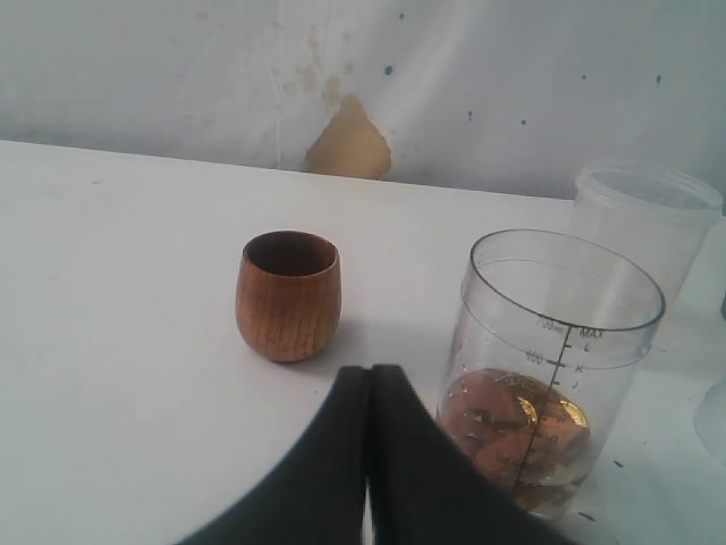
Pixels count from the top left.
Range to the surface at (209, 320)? 409 millimetres
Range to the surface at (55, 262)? 451 millimetres
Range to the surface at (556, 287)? 295 millimetres
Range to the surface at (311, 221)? 582 millimetres
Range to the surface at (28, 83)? 677 millimetres
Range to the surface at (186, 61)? 665 millimetres
